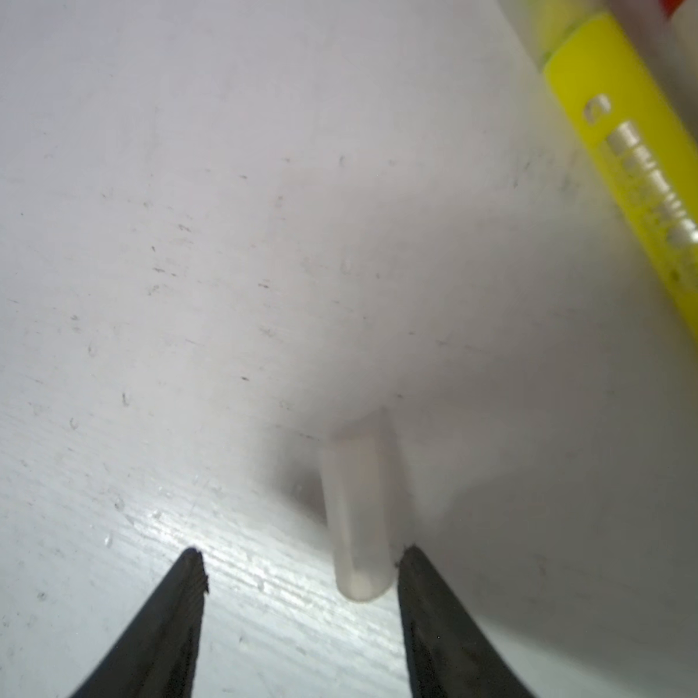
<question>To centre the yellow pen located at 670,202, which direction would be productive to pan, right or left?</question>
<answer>right</answer>
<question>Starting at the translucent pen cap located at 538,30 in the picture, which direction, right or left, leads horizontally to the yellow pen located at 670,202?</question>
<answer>right</answer>
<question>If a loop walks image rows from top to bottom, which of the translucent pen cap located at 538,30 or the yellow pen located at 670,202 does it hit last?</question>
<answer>the yellow pen</answer>
